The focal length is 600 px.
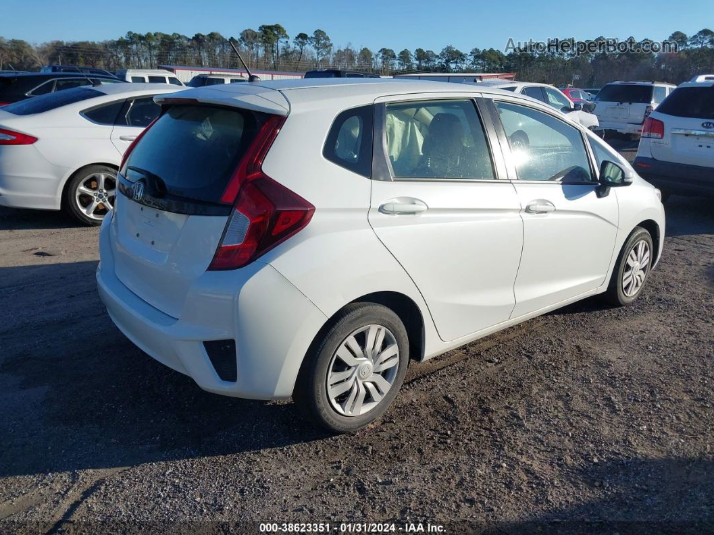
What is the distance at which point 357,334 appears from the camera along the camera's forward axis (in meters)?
3.09

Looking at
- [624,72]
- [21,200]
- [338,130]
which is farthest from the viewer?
[624,72]

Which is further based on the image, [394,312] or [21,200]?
[21,200]

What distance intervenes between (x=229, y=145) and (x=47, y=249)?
427 cm

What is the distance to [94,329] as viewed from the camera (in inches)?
171

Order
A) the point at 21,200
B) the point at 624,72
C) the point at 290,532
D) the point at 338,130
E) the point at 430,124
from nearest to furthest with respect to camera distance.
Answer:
the point at 290,532
the point at 338,130
the point at 430,124
the point at 21,200
the point at 624,72

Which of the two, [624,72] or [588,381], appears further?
[624,72]

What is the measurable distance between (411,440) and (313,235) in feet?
4.09

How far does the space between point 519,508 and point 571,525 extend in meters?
0.23

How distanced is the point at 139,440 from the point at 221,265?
1111mm

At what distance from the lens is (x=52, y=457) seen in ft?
9.78

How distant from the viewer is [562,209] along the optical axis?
4.06 m

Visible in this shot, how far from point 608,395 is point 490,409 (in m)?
0.79

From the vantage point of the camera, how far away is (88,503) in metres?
2.67

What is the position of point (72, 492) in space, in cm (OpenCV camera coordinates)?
(-129, 102, 274)

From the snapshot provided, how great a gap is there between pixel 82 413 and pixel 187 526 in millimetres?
1160

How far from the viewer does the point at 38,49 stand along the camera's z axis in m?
51.8

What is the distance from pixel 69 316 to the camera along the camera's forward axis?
14.9ft

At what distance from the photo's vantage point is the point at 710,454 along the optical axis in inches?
122

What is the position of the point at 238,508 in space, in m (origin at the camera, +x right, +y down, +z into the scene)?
(-0.53, 1.07, 2.67)

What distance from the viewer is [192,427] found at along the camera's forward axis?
326cm

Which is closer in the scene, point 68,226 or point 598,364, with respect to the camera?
point 598,364

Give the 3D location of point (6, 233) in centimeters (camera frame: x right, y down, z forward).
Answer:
(-404, -40, 693)
